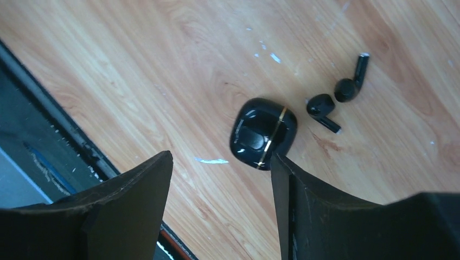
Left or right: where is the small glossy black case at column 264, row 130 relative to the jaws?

right

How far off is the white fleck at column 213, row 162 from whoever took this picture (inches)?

8.5

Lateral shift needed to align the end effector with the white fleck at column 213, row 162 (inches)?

left 0.3

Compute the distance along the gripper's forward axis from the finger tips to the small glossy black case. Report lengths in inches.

0.8

